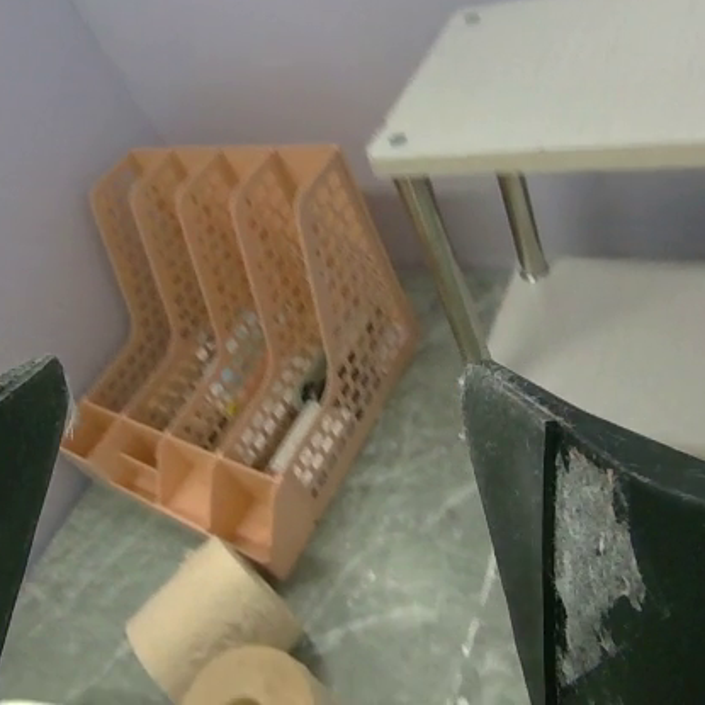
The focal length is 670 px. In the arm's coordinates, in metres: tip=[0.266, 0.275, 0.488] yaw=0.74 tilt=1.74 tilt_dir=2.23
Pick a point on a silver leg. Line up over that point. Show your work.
Silver leg: at (418, 196)
Spot straight below the gripper: (443, 610)
Gap right in the image ≈ 0.025 m (measured in the arm's xy plane; from this camera angle, the point appears left of the landing spot)
Gap up in the image ≈ 0.298 m
Image right, in the arm's axes = (cos(yaw), sin(yaw)) = (cos(0.74), sin(0.74)) = (0.738, 0.674)
Image up, in the arm's axes = (-sin(yaw), cos(yaw)) = (-0.674, 0.738)
Move = gap right × image right + gap up × image up = 0.025 × (0.738, 0.674) + 0.298 × (-0.674, 0.738) = (-0.182, 0.237) m
New position = tip + move = (0.266, 0.275) + (-0.182, 0.237) = (0.084, 0.512) m
Distance to move = √((-0.182)² + 0.237²) = 0.299 m
Lined up before the move (within 0.02 m)? 0.299 ≥ 0.02, so no
